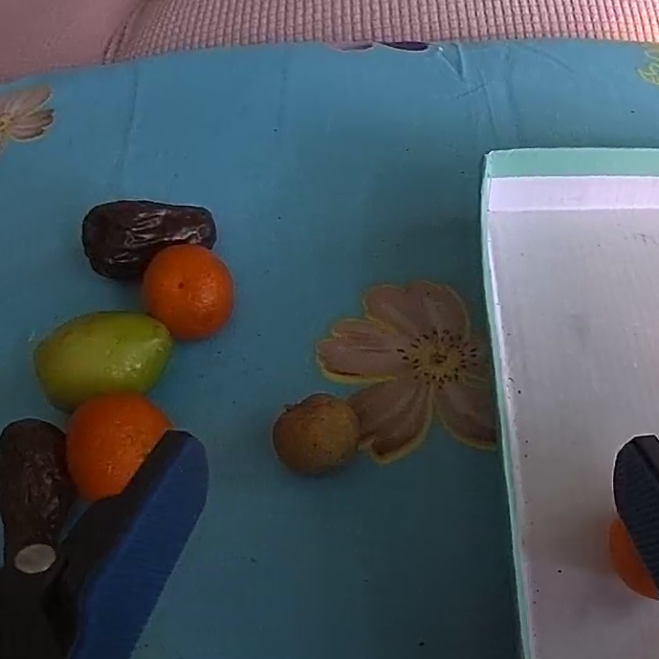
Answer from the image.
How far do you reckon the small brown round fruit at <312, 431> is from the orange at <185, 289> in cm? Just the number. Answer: 7.4
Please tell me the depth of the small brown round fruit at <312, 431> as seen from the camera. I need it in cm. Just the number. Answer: 16.9
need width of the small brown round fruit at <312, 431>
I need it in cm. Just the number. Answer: 2.7
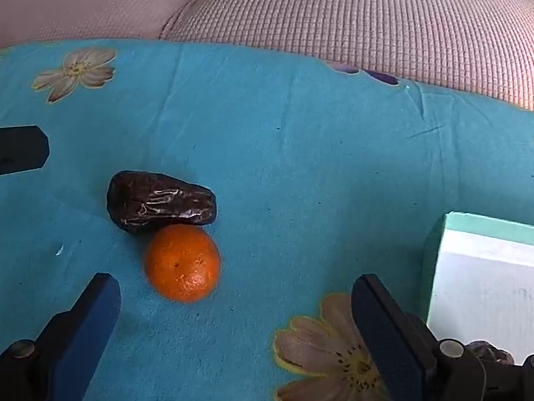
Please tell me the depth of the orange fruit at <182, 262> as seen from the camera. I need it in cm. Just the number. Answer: 14.8
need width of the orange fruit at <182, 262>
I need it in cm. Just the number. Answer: 3.4
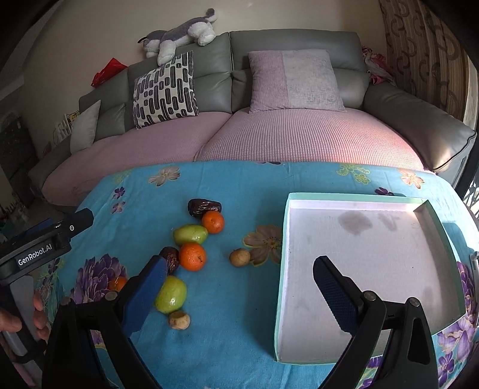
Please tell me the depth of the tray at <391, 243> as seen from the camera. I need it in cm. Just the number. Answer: 20.5
